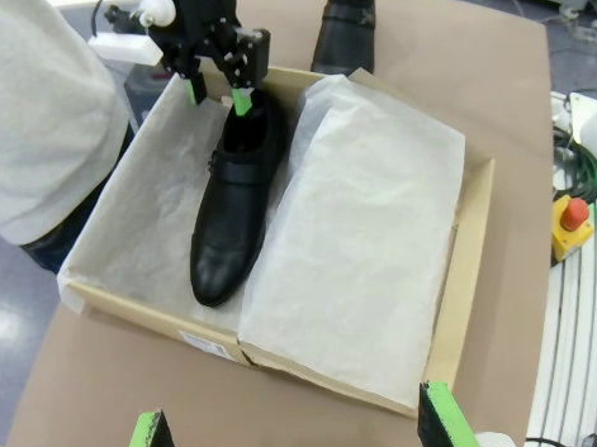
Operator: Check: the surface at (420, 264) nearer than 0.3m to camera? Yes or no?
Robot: No.
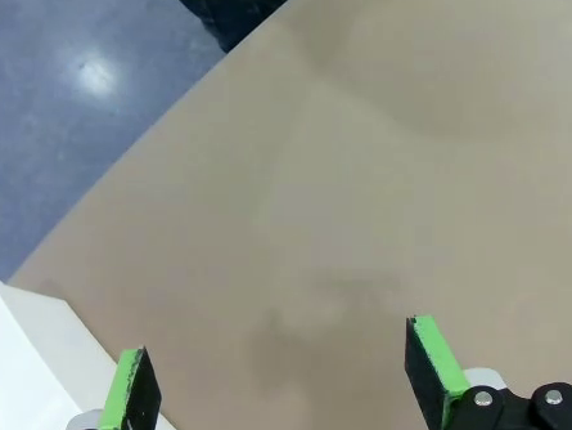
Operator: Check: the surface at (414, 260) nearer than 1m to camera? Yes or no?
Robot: Yes.
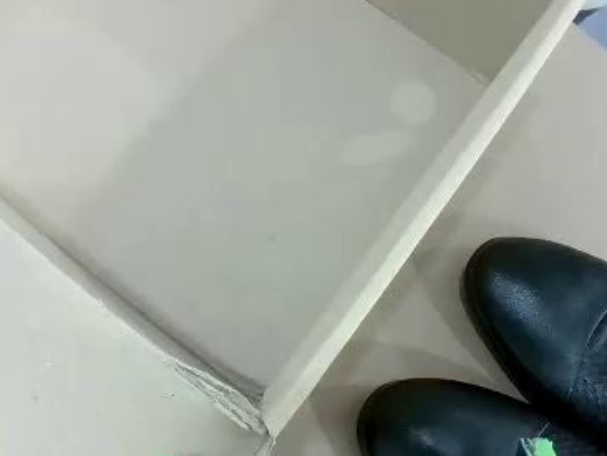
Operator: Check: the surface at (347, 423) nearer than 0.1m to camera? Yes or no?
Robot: No.
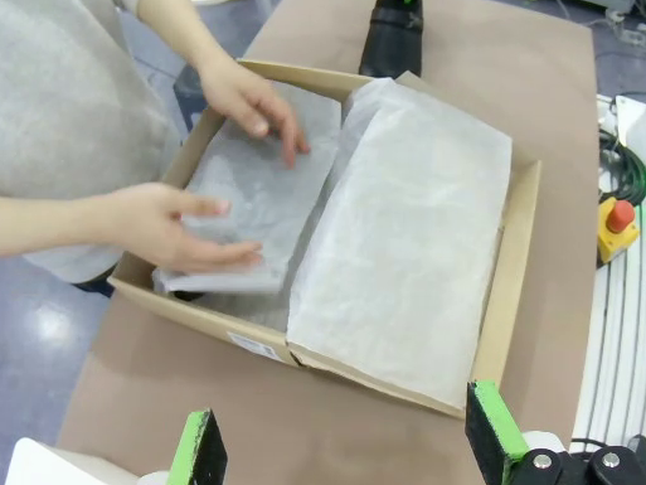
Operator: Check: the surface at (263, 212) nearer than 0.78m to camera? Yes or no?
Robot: Yes.
